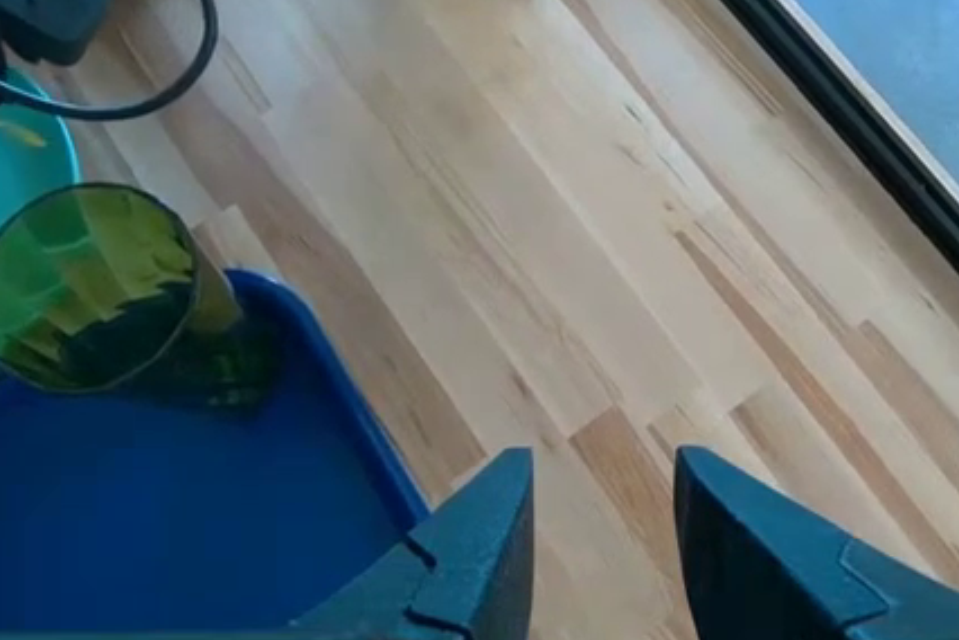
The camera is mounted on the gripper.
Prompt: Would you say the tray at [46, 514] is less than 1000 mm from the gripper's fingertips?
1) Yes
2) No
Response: 1

